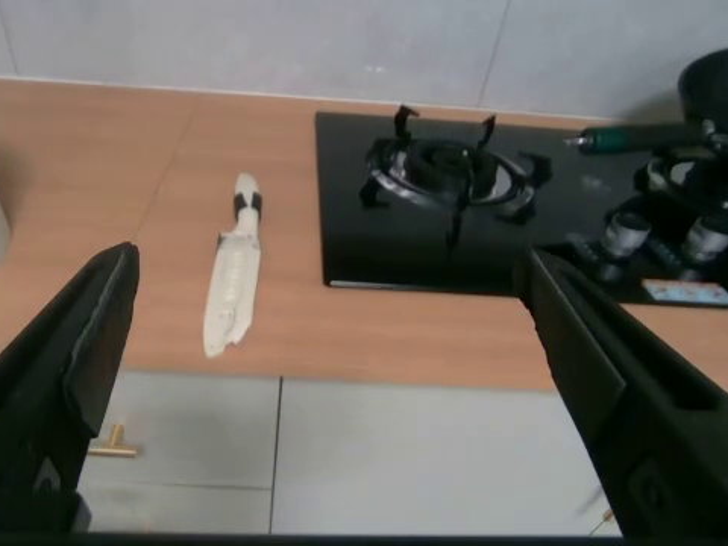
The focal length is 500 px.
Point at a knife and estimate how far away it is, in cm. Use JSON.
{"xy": [229, 308], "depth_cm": 40.2}
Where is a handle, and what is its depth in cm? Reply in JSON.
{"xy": [116, 449], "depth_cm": 45.0}
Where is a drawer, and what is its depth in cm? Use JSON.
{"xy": [132, 507], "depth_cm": 54.2}
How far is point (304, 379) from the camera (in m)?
0.373
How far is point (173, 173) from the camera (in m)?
0.593
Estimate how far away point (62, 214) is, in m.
0.512
